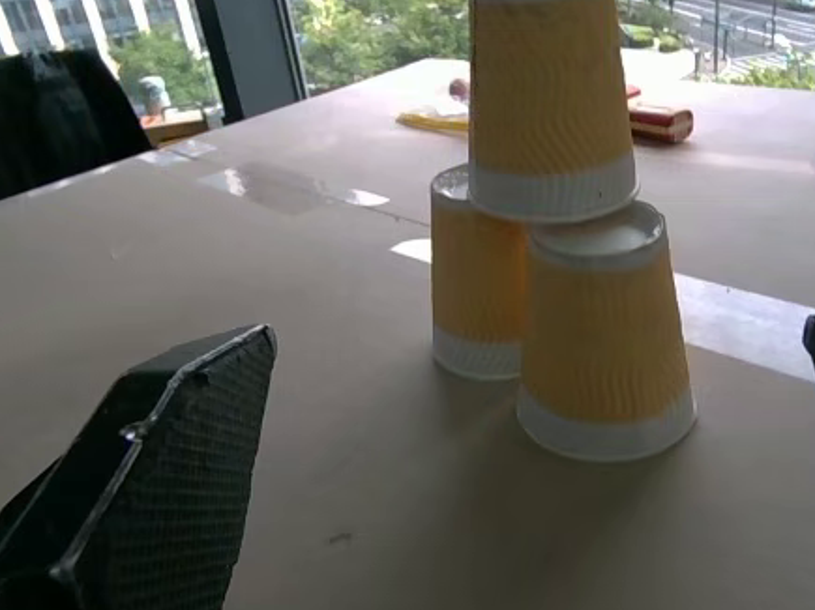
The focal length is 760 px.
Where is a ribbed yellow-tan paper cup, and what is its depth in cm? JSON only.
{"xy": [551, 146], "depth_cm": 25.7}
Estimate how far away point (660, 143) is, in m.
0.618
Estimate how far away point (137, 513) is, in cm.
6.5
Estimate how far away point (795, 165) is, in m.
0.537
